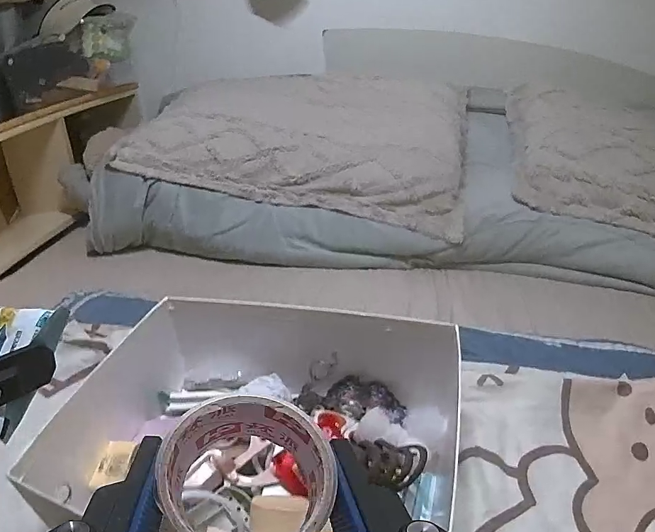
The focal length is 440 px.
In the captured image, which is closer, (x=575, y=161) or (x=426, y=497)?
(x=426, y=497)

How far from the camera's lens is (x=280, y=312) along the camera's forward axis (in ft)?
1.403

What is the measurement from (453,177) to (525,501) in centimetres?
57.8

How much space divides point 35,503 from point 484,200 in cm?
78.6

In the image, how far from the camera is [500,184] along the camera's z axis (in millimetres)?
795

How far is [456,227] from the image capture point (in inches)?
29.13

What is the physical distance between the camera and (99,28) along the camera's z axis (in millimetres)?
914

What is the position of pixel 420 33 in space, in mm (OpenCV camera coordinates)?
(253, -585, 976)

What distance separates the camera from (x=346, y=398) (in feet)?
1.399

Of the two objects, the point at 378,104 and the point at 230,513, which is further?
the point at 378,104

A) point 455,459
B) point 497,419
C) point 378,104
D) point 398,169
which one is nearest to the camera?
point 455,459

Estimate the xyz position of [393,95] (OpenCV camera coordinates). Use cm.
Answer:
(15.6, -37.8, 91.4)

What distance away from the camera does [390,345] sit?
414mm

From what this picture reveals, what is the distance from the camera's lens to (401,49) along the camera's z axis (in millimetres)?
1001

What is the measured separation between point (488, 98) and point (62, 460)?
3.508ft

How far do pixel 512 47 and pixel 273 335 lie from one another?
96.6 centimetres

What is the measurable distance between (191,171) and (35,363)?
27.41 inches

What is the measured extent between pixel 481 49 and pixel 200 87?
707 millimetres

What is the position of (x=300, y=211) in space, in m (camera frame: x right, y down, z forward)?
(-0.047, -0.097, 0.780)

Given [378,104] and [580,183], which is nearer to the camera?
[580,183]

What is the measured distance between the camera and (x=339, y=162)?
793 millimetres

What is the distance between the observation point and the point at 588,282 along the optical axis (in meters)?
0.698

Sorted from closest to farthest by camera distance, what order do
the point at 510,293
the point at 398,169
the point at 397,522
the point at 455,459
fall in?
the point at 397,522
the point at 455,459
the point at 510,293
the point at 398,169
